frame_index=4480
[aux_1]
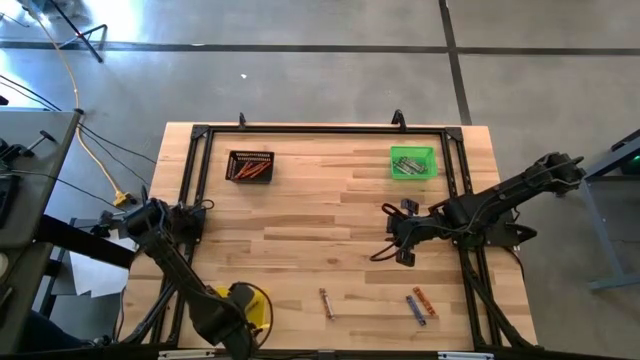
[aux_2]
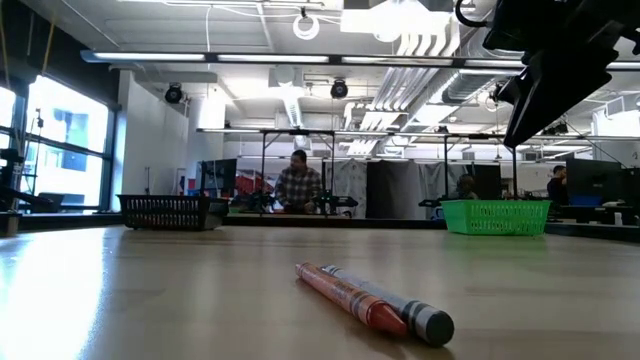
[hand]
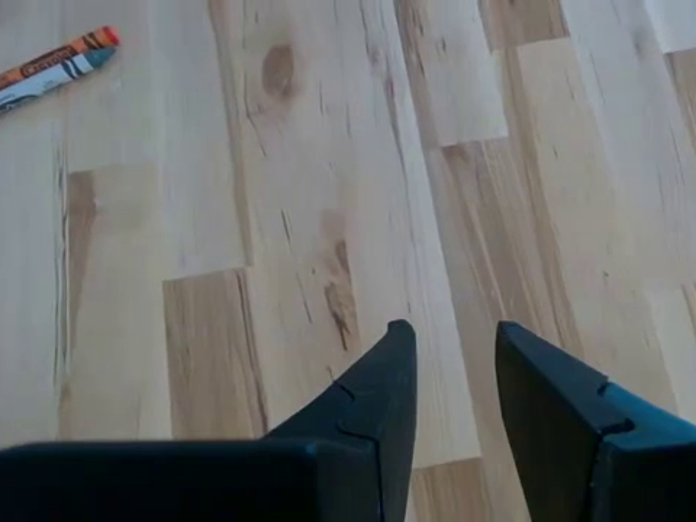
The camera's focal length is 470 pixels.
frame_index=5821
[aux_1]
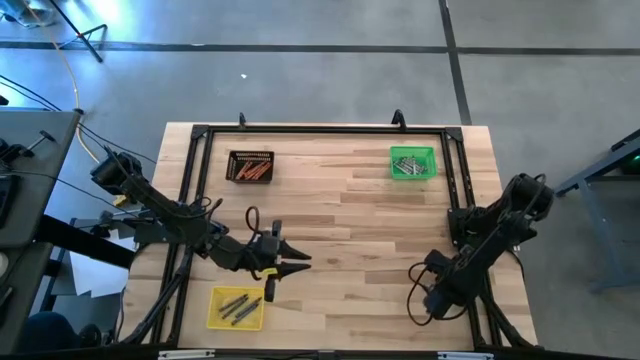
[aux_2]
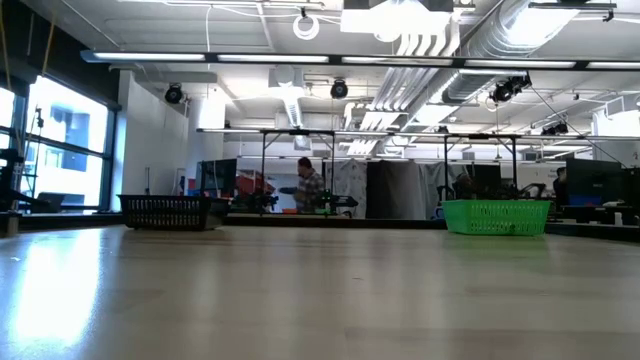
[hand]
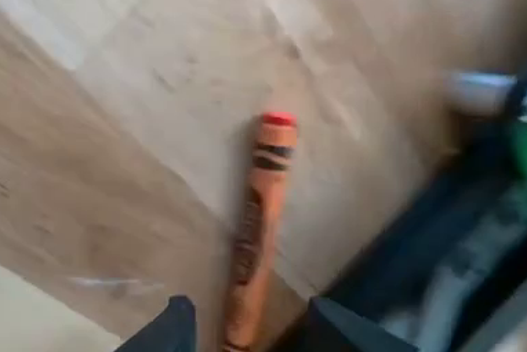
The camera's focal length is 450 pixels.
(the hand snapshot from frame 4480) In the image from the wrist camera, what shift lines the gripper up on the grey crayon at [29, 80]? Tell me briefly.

I'd say 20.9 centimeters left and 5.9 centimeters up.

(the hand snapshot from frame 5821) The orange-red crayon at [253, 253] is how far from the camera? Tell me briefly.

Roughly 13.1 centimeters.

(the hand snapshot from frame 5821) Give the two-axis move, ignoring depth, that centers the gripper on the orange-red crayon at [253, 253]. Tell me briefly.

Jog 0.0 centimeters left and 0.6 centimeters up.

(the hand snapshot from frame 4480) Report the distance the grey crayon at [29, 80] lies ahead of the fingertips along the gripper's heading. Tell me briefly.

15.9 centimeters forward.

